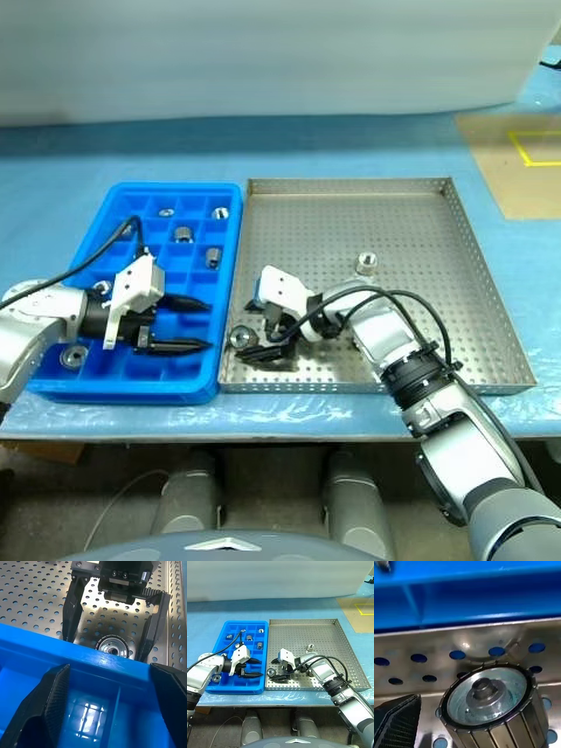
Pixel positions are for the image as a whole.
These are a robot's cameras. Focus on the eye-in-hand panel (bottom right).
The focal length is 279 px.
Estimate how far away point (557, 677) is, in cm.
11.9
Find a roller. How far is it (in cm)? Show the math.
Location: (493, 722)
Edge pixels: (454, 742), (539, 693)
Apparent size = sqrt((539 - 454)**2 + (742 - 693)**2) = 98 px
Physical size ~ 3.2 cm
Depth = focal length * physical size / apparent size = 279 * 3.2 / 98 = 9.1 cm
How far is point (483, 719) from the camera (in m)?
0.088
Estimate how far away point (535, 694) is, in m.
0.090
